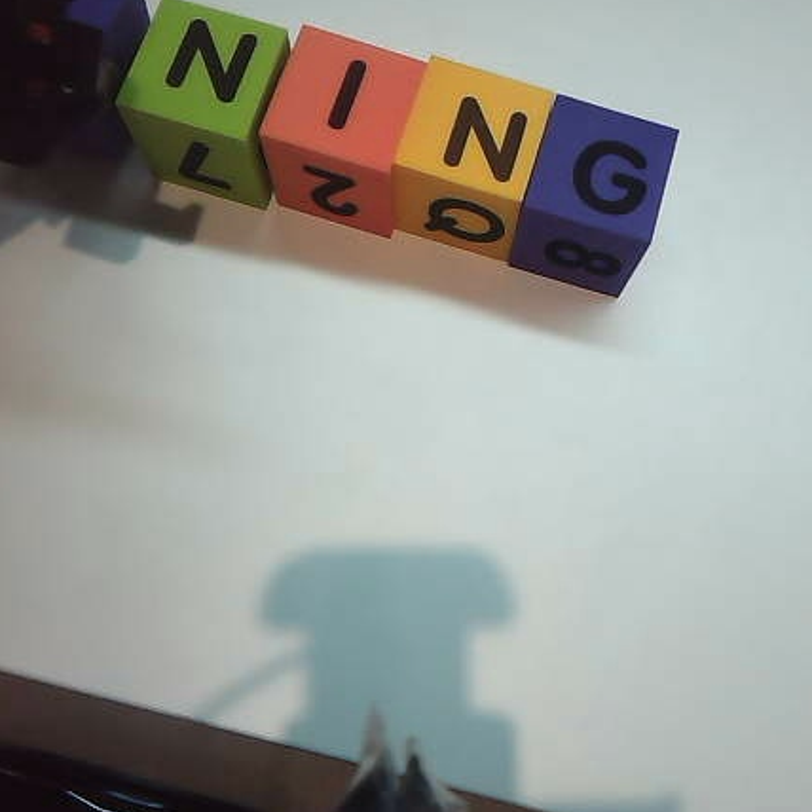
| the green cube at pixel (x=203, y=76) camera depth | 32.7 centimetres |
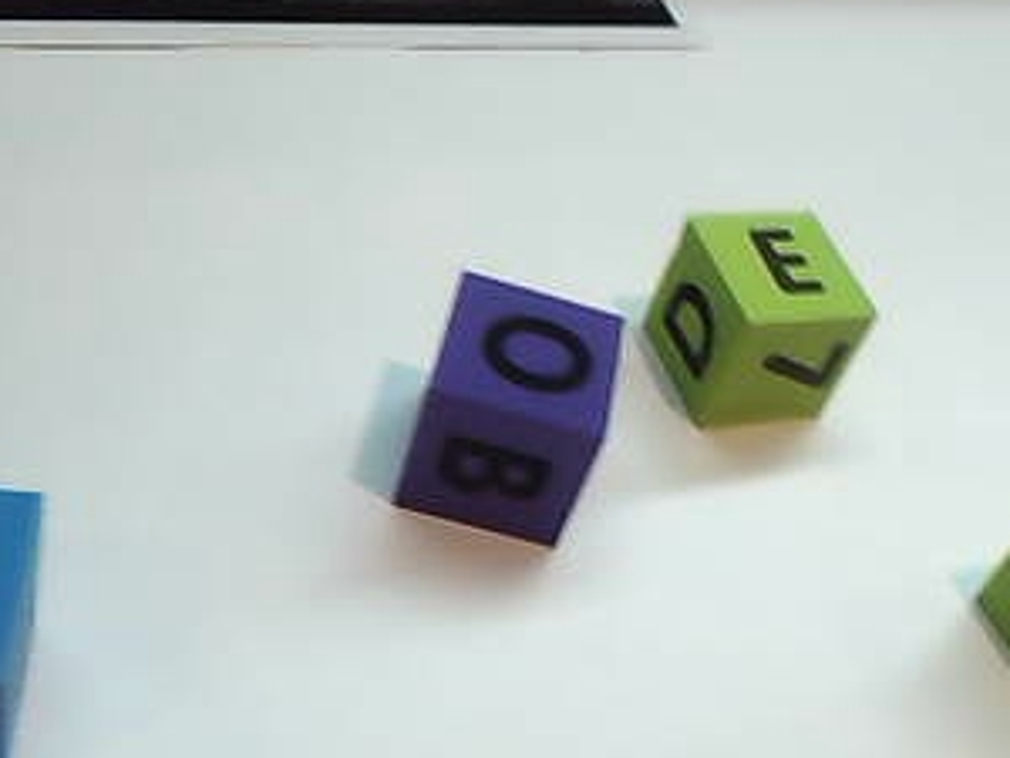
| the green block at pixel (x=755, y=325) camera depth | 47.3 centimetres |
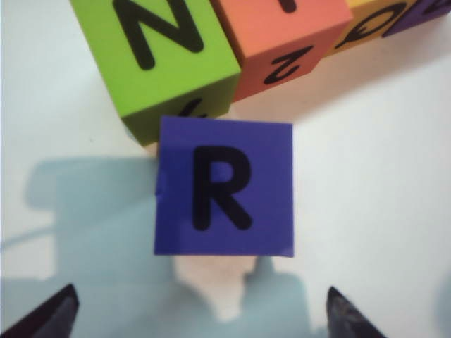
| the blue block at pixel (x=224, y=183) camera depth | 11.7 centimetres |
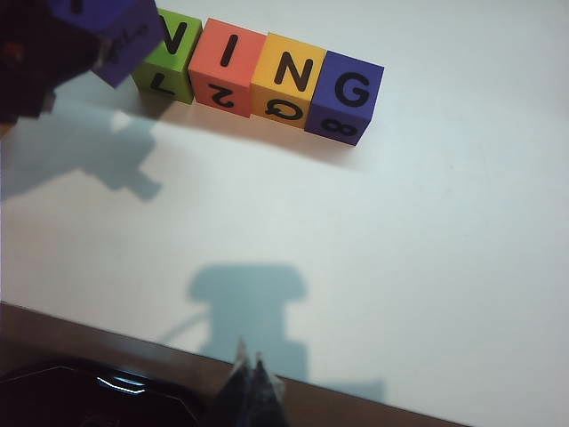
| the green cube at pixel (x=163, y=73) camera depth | 33.0 centimetres |
